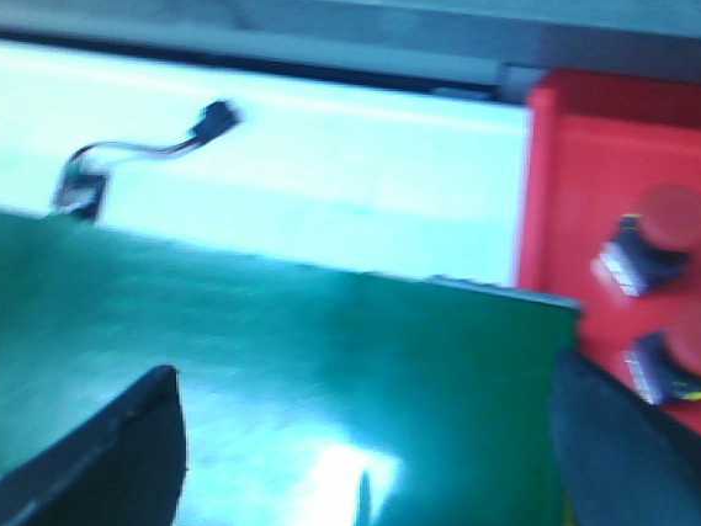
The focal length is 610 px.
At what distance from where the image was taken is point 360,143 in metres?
0.444

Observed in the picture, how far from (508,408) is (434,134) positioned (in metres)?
0.217

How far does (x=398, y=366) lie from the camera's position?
311mm

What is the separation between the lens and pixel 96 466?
8.2 cm

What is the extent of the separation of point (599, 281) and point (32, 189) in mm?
406

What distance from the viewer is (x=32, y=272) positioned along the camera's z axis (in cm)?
35.4

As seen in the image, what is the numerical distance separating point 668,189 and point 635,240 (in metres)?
0.037

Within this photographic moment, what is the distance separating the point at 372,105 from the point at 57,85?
0.258m

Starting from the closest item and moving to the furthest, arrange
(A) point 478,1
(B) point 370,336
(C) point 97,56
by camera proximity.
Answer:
1. (B) point 370,336
2. (A) point 478,1
3. (C) point 97,56

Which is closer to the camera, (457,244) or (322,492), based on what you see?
(322,492)

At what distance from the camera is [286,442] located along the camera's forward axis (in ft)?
0.998

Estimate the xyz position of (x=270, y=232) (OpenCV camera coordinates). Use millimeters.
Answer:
(-56, -22, 424)

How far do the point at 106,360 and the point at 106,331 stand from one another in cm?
1.6

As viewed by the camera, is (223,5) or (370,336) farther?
(223,5)

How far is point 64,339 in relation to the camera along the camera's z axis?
0.337 metres

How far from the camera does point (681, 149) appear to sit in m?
0.411

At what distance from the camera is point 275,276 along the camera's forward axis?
13.23 inches

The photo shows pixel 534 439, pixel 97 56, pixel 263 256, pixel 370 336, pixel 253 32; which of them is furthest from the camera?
pixel 97 56

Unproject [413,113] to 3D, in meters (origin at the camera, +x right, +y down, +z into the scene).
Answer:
(0.047, -0.111, 0.448)

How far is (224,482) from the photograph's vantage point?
0.300 m

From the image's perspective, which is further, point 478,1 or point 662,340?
point 478,1

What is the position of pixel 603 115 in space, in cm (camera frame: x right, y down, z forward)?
(17.8, -10.4, 42.4)

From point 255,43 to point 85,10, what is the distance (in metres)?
0.127
